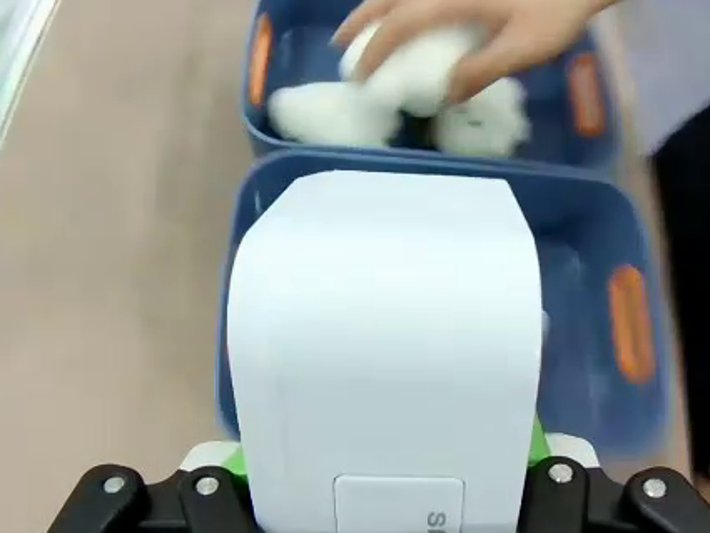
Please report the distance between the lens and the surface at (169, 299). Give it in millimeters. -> around 442 mm
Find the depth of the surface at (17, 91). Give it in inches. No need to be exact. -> around 27 in
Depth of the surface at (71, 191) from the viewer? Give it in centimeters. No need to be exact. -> around 47 cm
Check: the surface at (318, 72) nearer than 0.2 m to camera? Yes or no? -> no
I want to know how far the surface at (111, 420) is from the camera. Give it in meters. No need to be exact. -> around 0.40 m
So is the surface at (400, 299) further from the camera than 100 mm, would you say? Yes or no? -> no
